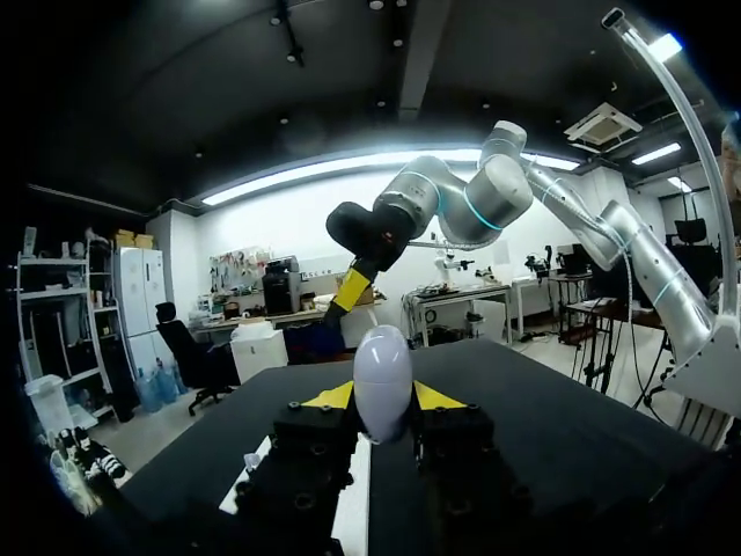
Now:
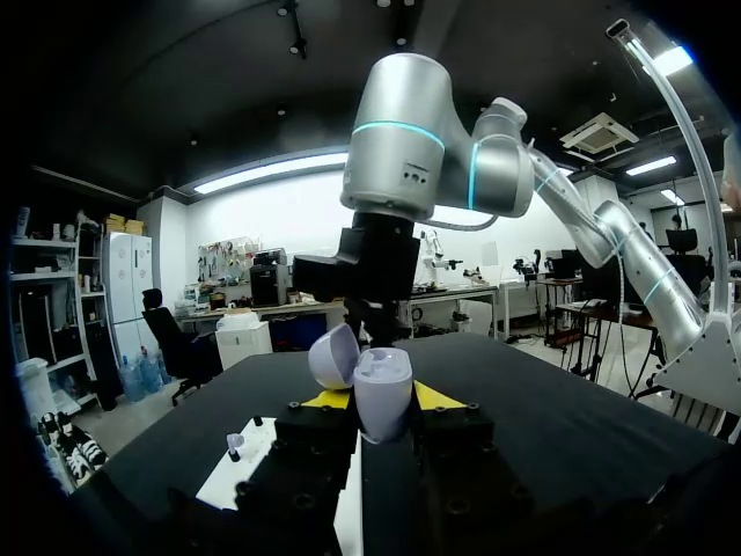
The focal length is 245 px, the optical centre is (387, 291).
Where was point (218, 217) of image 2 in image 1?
[227, 227]
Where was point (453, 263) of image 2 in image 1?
[464, 264]
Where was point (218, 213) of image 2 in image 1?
[227, 224]
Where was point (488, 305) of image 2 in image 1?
[501, 304]
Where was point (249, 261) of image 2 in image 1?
[261, 270]
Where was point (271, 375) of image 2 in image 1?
[285, 390]
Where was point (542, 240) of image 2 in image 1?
[552, 236]
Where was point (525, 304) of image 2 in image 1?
[538, 301]
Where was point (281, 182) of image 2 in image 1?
[289, 190]
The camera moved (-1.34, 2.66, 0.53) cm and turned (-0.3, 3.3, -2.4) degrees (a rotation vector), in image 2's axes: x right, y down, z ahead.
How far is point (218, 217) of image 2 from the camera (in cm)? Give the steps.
Same point in image 1: (227, 227)
Lens distortion: too large to triangulate
Estimated depth ≈ 291.5 cm
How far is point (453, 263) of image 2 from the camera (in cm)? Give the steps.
Same point in image 1: (464, 264)
Lens distortion: small
Without the rotation = (464, 264) rotated by (0.3, -3.3, 2.4) degrees = (450, 266)
Disparity in x = 450 − 453 = -3 px, too small to triangulate
Estimated depth ≈ 255.5 cm
